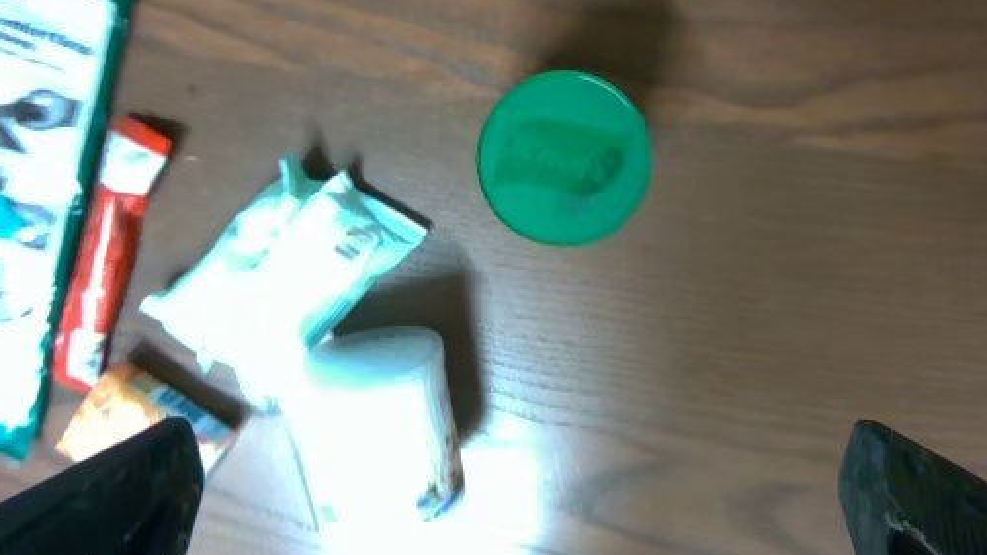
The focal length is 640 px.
how far do the fingers have to go forward to get to the red stick packet near column 135, row 149
Measure in inches. Number only.
9.2
How far should I advance the hand so its fingertips are level with the green screw lid near column 565, row 139? Measure in inches. Number only.
5.7
Is the green screw lid near column 565, row 139 on the gripper's right or left side?
right
Which vertical way does the arm shift, in its camera's picture, to aim straight at the green screw lid near column 565, row 139?
up
Align with the red stick packet near column 135, row 149: left or right?
left
